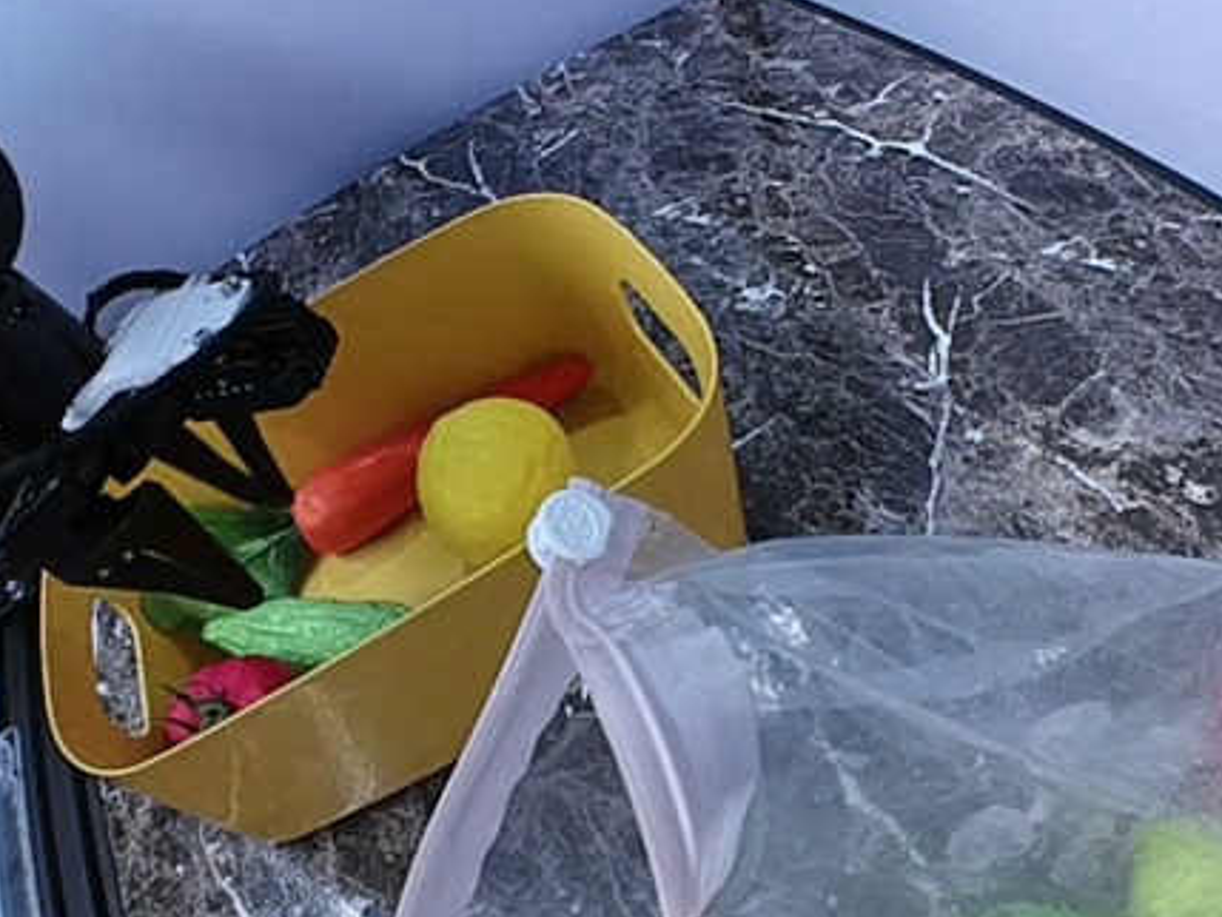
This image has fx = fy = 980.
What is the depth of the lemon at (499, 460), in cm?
44.2
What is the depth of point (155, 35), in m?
0.66
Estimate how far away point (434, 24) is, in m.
0.78
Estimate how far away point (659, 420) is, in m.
0.49
